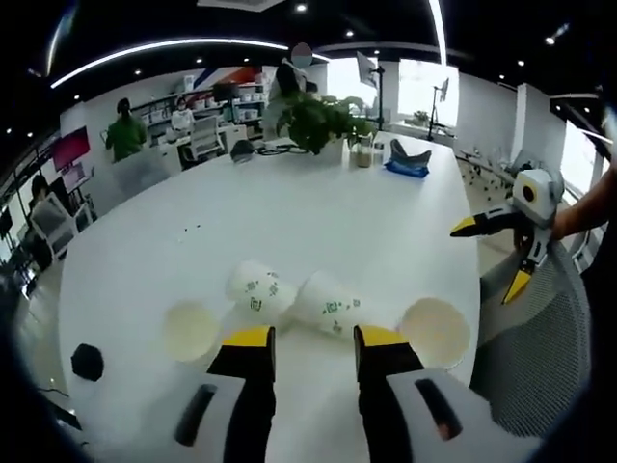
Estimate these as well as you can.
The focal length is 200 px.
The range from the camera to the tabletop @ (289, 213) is 49 cm.
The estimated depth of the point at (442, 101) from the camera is 203 cm.
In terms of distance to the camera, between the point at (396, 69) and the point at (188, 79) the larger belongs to the point at (396, 69).
